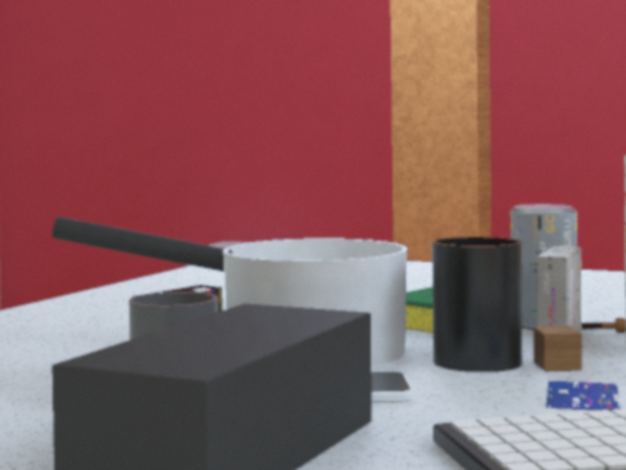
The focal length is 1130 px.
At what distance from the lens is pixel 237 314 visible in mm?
809

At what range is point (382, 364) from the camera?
39.51 inches

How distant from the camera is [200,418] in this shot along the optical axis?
613mm

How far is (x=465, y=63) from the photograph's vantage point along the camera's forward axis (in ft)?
8.12

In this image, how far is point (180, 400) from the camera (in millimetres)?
617

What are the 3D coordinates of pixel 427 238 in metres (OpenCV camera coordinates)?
(0.257, 0.008, 2.559)

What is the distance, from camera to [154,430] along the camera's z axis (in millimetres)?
627

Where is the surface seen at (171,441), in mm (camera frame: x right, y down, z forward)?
(-77, 112, 622)

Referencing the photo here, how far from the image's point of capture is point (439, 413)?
0.84 meters

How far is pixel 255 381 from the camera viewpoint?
2.162ft

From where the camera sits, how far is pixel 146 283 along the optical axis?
1501mm

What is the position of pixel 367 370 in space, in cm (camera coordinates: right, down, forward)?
(3.8, 9.5, 80.9)
